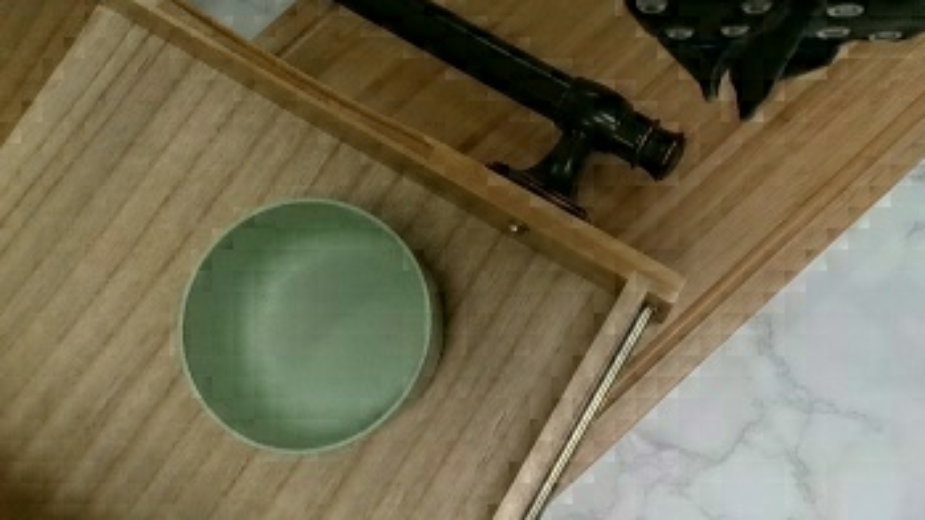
**Confirm or deny: the green bowl seen at column 308, row 322 is wider than 8 centimetres.**
Yes

**How far do you reckon the black bar handle seen at column 438, row 30 is from the cutting board seen at column 849, row 144? A rough figure will do. Write numbers in words.**
Twenty-two centimetres

**From the camera's point of view, is the cutting board seen at column 849, row 144 or the black bar handle seen at column 438, row 30 farther away?**
The cutting board

**The green bowl seen at column 308, row 322 — depth? A rough figure will do. Write numbers in words.**
Forty-two centimetres

